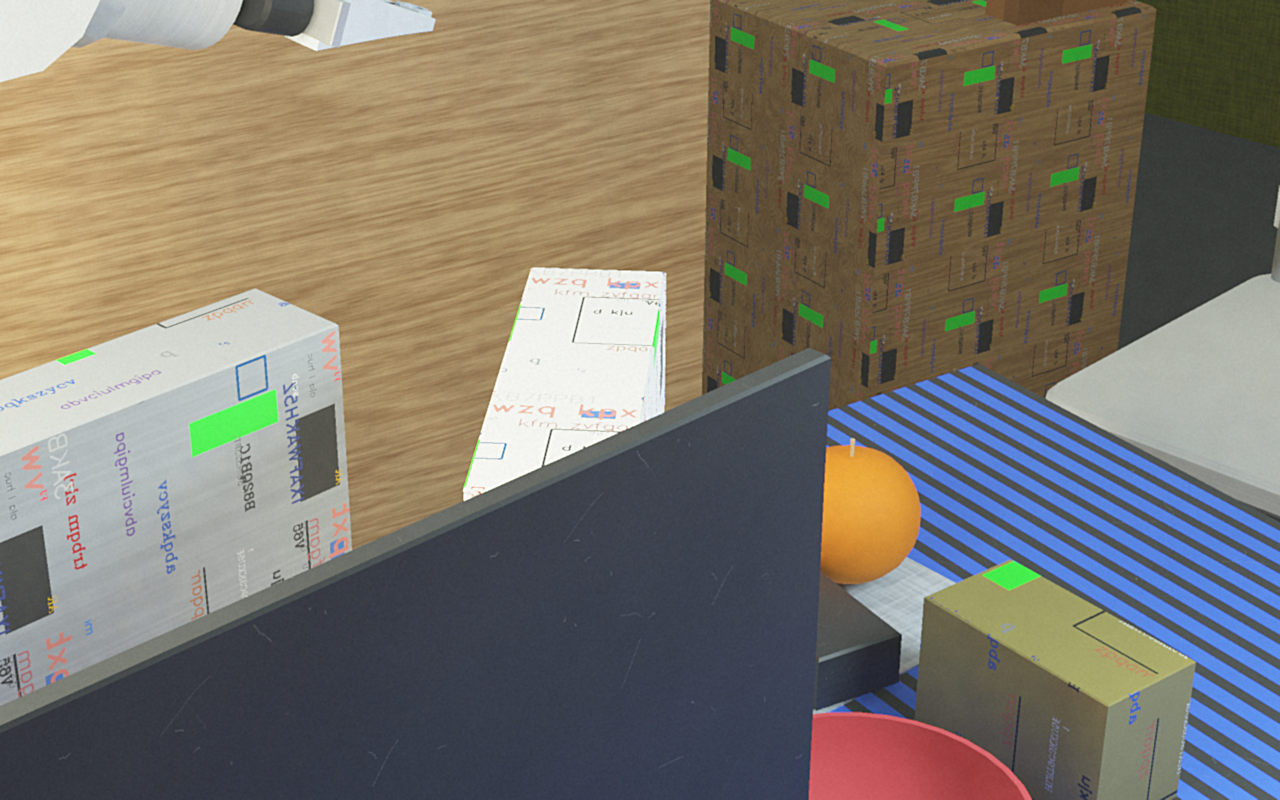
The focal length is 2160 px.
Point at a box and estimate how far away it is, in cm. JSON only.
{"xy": [1054, 688], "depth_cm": 102.3}
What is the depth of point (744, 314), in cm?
272.1
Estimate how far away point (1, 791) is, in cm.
42.9
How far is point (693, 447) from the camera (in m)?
0.552
